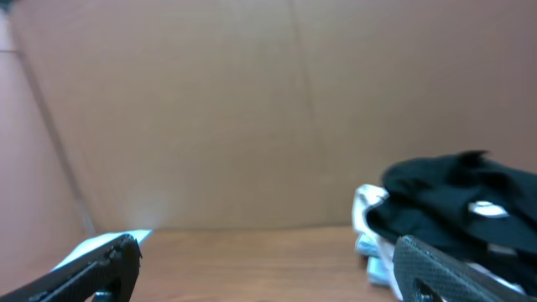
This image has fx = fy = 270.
> How deep is the black garment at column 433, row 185 relative to the fingertips, in the gripper's pointing direction? Reply in plain English.
27.5 cm along the approach axis.
> State the lateral offset of the black garment with respect to the gripper tips. Reply in plain English.
My estimate is 24.8 cm right.
